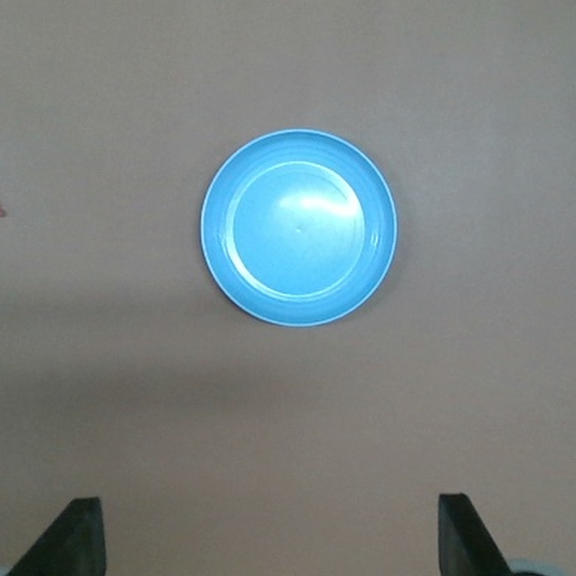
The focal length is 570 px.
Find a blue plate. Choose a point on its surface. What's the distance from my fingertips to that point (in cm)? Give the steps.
Where the fingertips would meet: at (273, 503), depth ≈ 16.4 cm
Blue plate: at (299, 209), depth ≈ 58.9 cm
Ahead = object depth − fingertip depth = 58.9 − 16.4 = 42.5 cm
Right of the fingertips ≈ -0.1 cm
Down from the fingertips ≈ -15.0 cm
Distance = √(ahead² + right² + down²) = √(42.5² + (-0.1)² + (-15.0)²) = 45.1 cm
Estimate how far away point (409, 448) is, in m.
0.62
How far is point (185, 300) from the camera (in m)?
0.60
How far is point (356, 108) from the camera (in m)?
0.58
